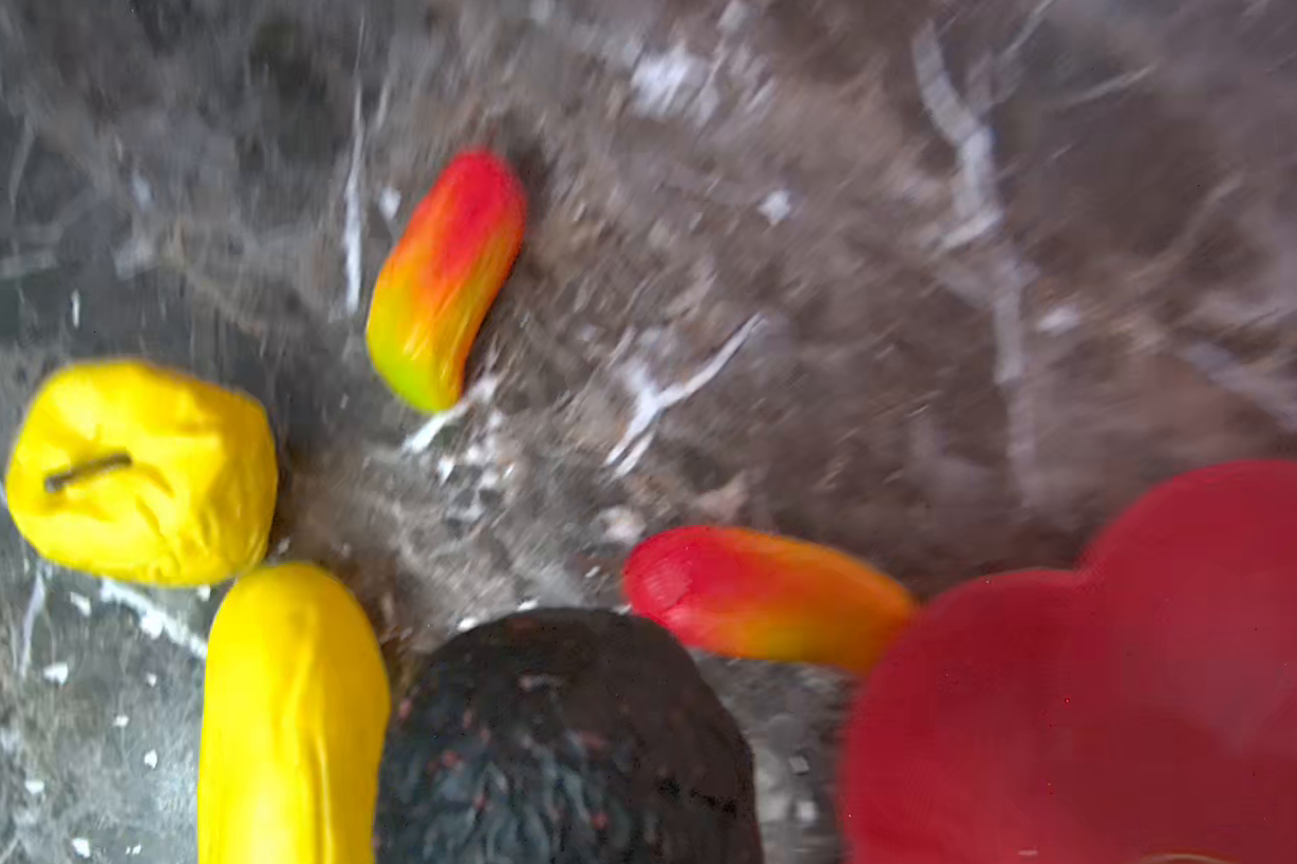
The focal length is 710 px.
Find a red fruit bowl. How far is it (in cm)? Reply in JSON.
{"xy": [1209, 770], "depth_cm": 20.7}
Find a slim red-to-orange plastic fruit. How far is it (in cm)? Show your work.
Position in the image: (449, 264)
Edge pixels: (396, 394), (492, 154)
Span in the image = √((492 − 396)² + (394 − 154)²) = 258 px
Physical span ≈ 8.1 cm
Distance from the camera = focal length × physical span / span in the image = 710 × 8.1 / 258 = 22.3 cm
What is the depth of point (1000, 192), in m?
0.252
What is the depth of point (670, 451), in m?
0.245
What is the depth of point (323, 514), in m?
0.250
